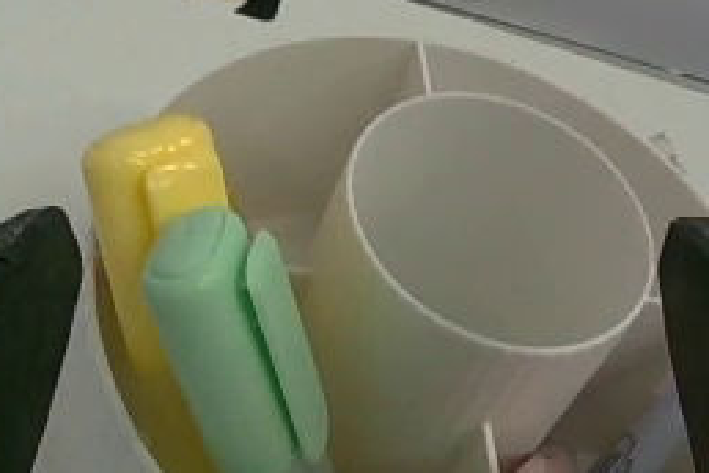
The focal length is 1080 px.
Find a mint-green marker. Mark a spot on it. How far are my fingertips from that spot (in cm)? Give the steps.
Where the fingertips would meet: pixel (363, 239), depth ≈ 14.9 cm
Mint-green marker: pixel (218, 292), depth ≈ 16.2 cm
Forward = object depth − fingertip depth = 16.2 − 14.9 = 1.3 cm
Right of the fingertips ≈ -2.2 cm
Down from the fingertips ≈ 0.9 cm
Straight-line distance = √(forward² + right² + down²) = √(1.3² + (-2.2)² + 0.9²) = 2.7 cm
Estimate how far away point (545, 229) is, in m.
0.225
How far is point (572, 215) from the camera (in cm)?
22.2
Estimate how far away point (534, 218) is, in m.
0.227
